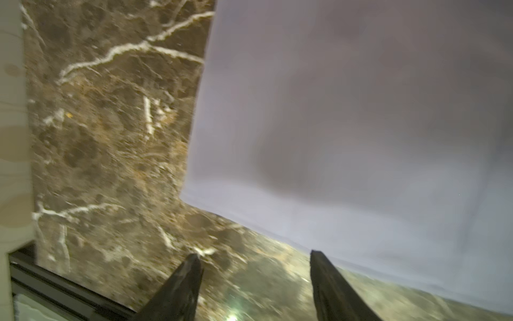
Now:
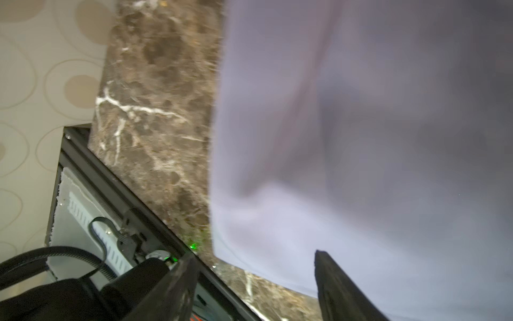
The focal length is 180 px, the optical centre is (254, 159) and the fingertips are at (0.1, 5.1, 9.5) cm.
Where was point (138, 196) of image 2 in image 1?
[99, 293]
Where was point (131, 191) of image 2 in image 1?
[91, 290]
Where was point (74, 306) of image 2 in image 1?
out of view
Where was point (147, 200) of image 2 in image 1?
[109, 293]
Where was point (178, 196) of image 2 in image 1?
[134, 278]
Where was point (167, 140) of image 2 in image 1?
[109, 229]
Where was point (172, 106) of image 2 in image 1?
[104, 198]
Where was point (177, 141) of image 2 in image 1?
[118, 227]
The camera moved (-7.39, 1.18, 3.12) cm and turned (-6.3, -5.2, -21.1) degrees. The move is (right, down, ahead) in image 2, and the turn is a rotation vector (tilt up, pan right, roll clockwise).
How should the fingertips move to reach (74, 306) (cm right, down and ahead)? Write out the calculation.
Match in image 1: out of view, so can't triangulate
Estimated depth ~ 15.2 cm
Right of the camera ~ -15.3 cm
Down from the camera ~ 11.6 cm
From the fingertips = (right, down, depth) - fingertips = (-15.3, 11.6, 15.2) - (0.1, 5.1, 9.5) = (-15.4, 6.5, 5.7) cm
Between the fingers? no
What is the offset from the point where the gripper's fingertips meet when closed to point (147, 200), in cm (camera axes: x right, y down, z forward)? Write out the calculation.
Match in image 1: (109, 293)
Lens distortion: small
Without the rotation = (109, 293) rotated by (6.3, 5.2, 21.1) degrees = (111, 208)
Disparity in x = 111 - 147 = -36 px
Pixels from centre = 111 - 254 = -143 px
Depth = (focal length * move right - pixels from centre * move ahead) / disparity = (180 * (-7.39) - (-143) * 3.12) / (-36) = (-1330.2 - (-446.16)) / (-36) = -884.04 / (-36) = 24.6 cm
Right of the camera ~ -14.7 cm
Down from the camera ~ 5.2 cm
From the fingertips = (right, down, depth) - fingertips = (-14.7, 5.2, 24.6) - (0.1, 5.1, 9.5) = (-14.8, 0.1, 15.1) cm
Between the fingers? no
